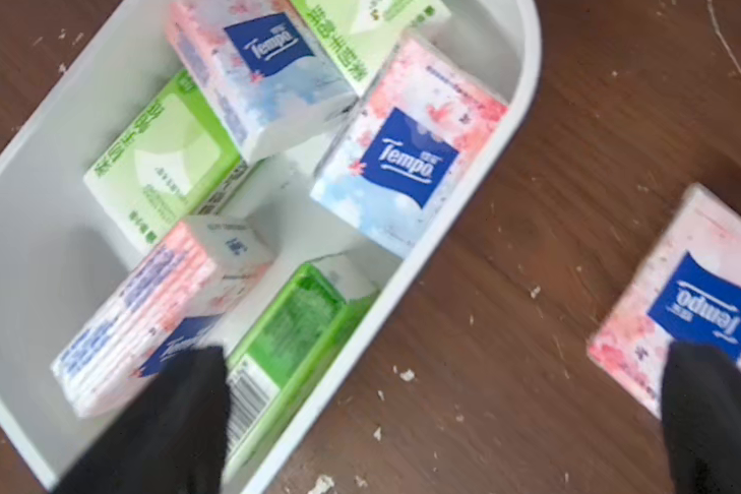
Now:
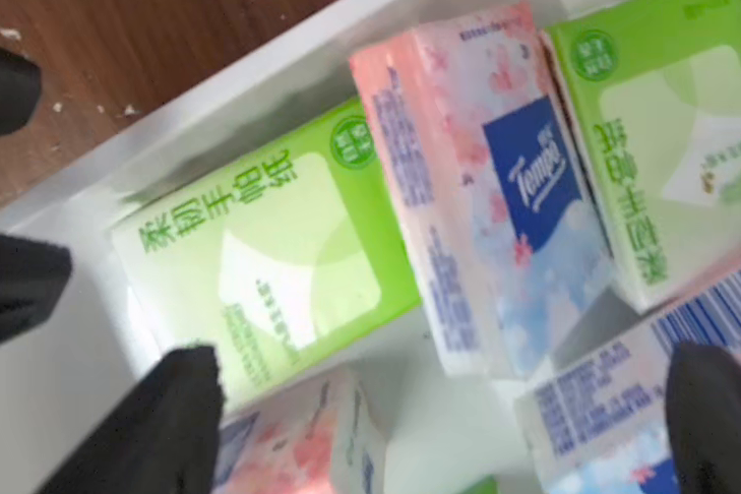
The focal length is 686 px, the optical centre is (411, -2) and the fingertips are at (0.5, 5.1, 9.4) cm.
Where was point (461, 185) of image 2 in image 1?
[212, 55]
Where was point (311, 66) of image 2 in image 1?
[147, 51]
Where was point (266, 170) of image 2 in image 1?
[149, 113]
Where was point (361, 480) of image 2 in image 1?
[226, 243]
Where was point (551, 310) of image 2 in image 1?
[281, 101]
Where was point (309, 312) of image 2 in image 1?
[185, 173]
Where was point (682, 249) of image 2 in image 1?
[371, 55]
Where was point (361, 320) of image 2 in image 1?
[214, 168]
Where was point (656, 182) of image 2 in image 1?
[347, 27]
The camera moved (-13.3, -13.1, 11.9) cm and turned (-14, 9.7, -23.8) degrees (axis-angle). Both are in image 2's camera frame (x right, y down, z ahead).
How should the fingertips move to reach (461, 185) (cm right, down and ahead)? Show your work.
Match in image 1: (212, 55)
Lens distortion: small
With the camera's turn undone = (212, 55) rotated by (14, -9.7, 23.8) degrees = (104, -231)
Shift in y = -231 - 185 = -416 px
Pixels from centre = -231 - (-2) = -229 px
Depth = (focal length × move down - pixels from centre × move ahead) / shift = (686 × (-13.1) - (-229) × 11.9) / (-416) = (-8986.6 - (-2725.1)) / (-416) = -6261.5 / (-416) = 15.1 cm
Right of the camera ≈ 1.1 cm
Down from the camera ≈ 3.8 cm
Offset = (right, down, depth) - fingertips = (1.1, 3.8, 15.1) - (0.5, 5.1, 9.4) = (0.6, -1.3, 5.7) cm
Would closing now pinch that exact spot? no
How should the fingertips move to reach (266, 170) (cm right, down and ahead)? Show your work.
Match in image 1: (149, 113)
Lens distortion: small
With the camera's turn undone = (149, 113) rotated by (14, -9.7, 23.8) degrees = (14, -201)
Shift in y = -201 - 170 = -371 px
Pixels from centre = -201 - (-2) = -199 px
Depth = (focal length × move down - pixels from centre × move ahead) / shift = (686 × (-13.1) - (-199) × 11.9) / (-371) = (-8986.6 - (-2368.1)) / (-371) = -6618.5 / (-371) = 17.8 cm
Right of the camera ≈ -3.8 cm
Down from the camera ≈ 4.2 cm
Offset = (right, down, depth) - fingertips = (-3.8, 4.2, 17.8) - (0.5, 5.1, 9.4) = (-4.3, -0.9, 8.4) cm
Would closing now pinch that exact spot? no
